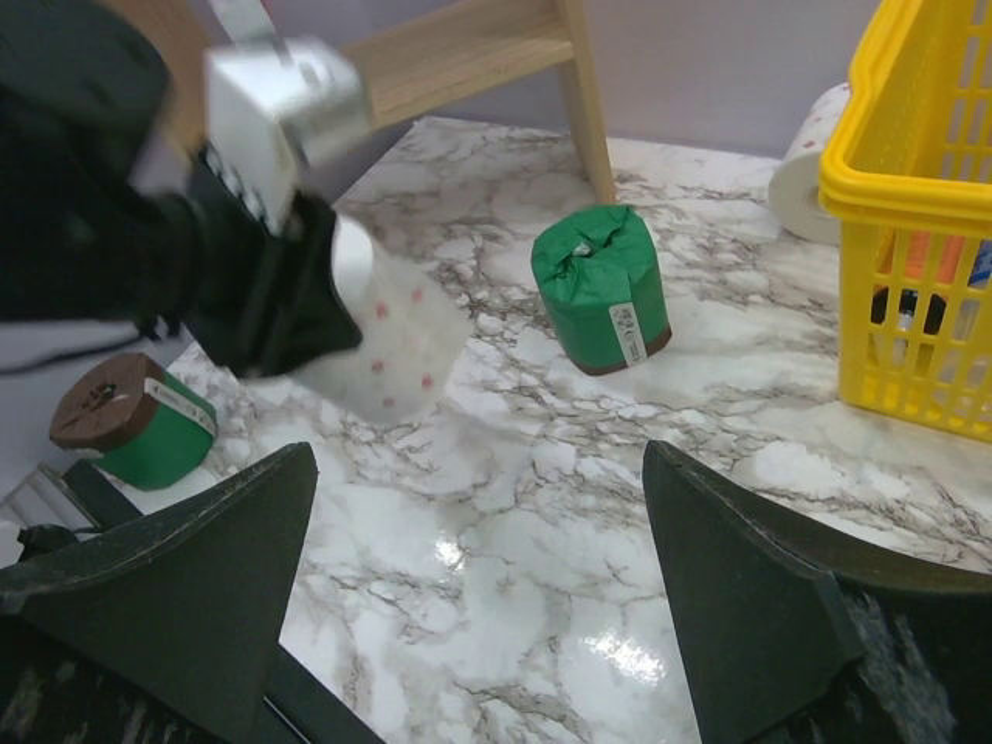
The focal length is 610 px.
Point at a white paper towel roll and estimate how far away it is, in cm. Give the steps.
Pixel: (794, 189)
Edge pixels: (802, 237), (811, 109)
Size in pixels = √((811 - 802)² + (237 - 109)²) = 128 px
Real size ≈ 12.5 cm
Depth = focal length × real size / size in pixels = 610 × 12.5 / 128 = 59.6 cm
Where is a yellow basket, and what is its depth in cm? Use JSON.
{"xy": [907, 158], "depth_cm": 47.3}
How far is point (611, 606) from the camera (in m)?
0.45
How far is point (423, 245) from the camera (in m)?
0.79
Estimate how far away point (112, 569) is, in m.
0.07
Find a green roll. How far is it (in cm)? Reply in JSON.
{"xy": [594, 262], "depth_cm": 49.6}
